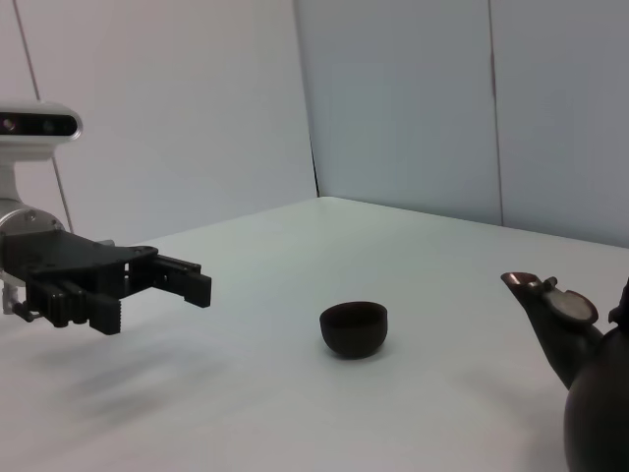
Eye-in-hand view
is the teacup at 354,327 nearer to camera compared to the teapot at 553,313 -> Nope
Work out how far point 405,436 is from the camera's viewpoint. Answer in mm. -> I'd say 339 millimeters.
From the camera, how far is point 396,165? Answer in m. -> Maybe 0.859 meters.
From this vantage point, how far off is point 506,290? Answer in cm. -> Estimated at 52.9 centimeters.
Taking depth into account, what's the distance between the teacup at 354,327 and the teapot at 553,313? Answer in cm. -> roughly 20.4 centimeters
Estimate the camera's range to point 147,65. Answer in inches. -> I'd say 33.1 inches.
